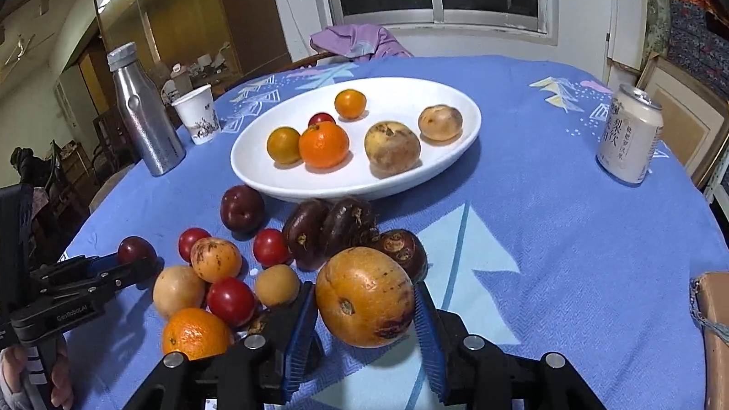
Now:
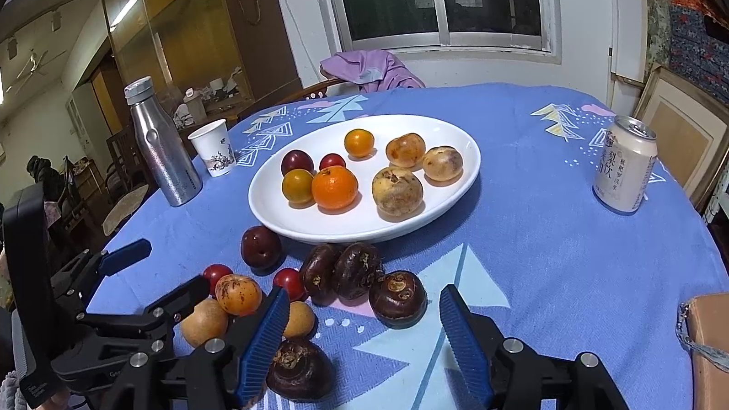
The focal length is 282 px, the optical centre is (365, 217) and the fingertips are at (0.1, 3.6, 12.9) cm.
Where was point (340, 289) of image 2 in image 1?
[329, 249]
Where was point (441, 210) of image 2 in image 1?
[440, 165]
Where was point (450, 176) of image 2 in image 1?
[449, 135]
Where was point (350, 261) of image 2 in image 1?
[340, 216]
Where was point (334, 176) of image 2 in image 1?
[323, 131]
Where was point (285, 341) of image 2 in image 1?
[266, 309]
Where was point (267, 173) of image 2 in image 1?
[252, 135]
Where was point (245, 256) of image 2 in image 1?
[225, 218]
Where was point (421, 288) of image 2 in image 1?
[421, 249]
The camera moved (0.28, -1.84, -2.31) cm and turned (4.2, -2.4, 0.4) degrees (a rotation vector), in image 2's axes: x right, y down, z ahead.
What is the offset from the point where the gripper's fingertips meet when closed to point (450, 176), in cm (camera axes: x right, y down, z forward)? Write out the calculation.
Same point in image 1: (449, 135)
Lens distortion: too large to triangulate
Depth ≈ 26.9 cm
Right of the camera ≈ 8.4 cm
Down from the camera ≈ -4.1 cm
Offset = (right, down, depth) − fingertips = (8.4, -4.1, 26.9) − (0.1, 3.6, 12.9) = (8.3, -7.7, 14.0) cm
Is that point where the fingertips would close? no
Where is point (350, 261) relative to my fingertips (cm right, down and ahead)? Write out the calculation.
Same point in image 1: (340, 216)
Lens distortion: small
Corrected for the turn = (340, 216) rotated by (-4.2, 2.4, -0.4) degrees = (352, 237)
Disparity in y = 237 − 261 = -24 px
Pixels from centre = 237 − 217 = 20 px
Depth = (focal length × move down − pixels from centre × move ahead) / disparity = (282 × (-1.84) − 20 × (-2.31)) / (-24) = (-518.88 − (-46.2)) / (-24) = -472.68 / (-24) = 19.7 cm
Right of the camera = (x − centre x) × depth / focal length = (350 − 365) × 19.7 / 282 = -1.0 cm
Down from the camera = (y − centre y) × depth / focal length = (261 − 217) × 19.7 / 282 = 3.1 cm
Offset = (right, down, depth) − fingertips = (-1.0, 3.1, 19.7) − (0.1, 3.6, 12.9) = (-1.1, -0.5, 6.8) cm
Is that point where the fingertips would close? no
